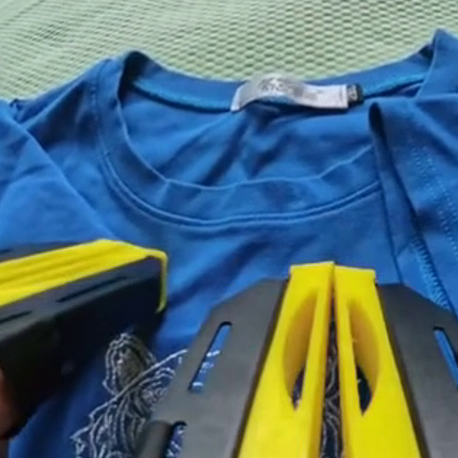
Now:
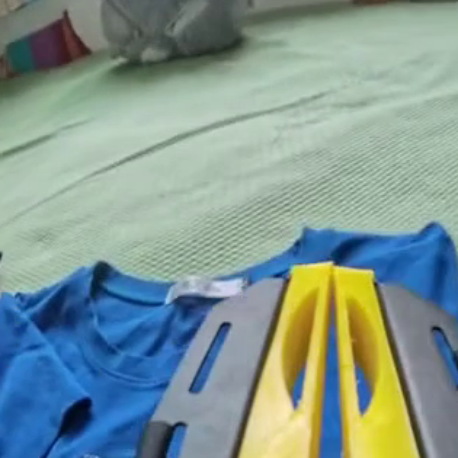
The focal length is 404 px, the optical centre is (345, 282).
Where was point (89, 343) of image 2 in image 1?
[116, 165]
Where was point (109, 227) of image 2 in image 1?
[143, 14]
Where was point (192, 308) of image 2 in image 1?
[273, 120]
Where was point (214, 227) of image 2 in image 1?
[299, 17]
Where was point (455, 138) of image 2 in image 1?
out of view
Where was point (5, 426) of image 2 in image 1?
out of view
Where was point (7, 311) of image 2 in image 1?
out of view
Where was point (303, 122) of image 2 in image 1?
out of view
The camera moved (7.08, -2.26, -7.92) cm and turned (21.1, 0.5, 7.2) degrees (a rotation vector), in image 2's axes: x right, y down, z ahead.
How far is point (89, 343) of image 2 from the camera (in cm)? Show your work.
Same point in image 1: (116, 165)
Lens distortion: too large to triangulate
Estimated depth ~ 27.5 cm
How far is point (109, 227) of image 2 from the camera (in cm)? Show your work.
Same point in image 1: (143, 14)
Lens distortion: too large to triangulate
Estimated depth ~ 37.3 cm
